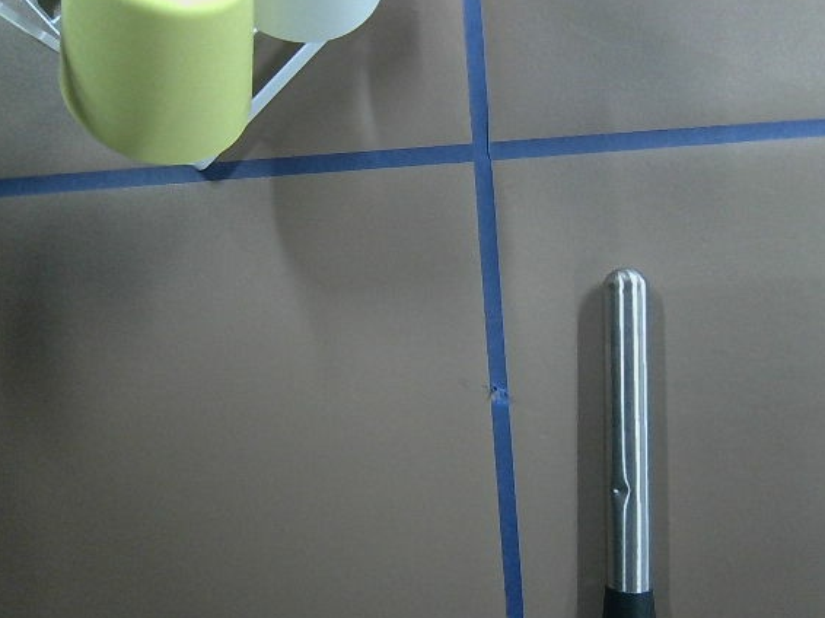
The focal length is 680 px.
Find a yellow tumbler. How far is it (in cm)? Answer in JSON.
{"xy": [158, 67], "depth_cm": 23.8}
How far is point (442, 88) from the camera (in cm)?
36.9
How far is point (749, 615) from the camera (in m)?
0.387
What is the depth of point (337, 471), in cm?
37.9
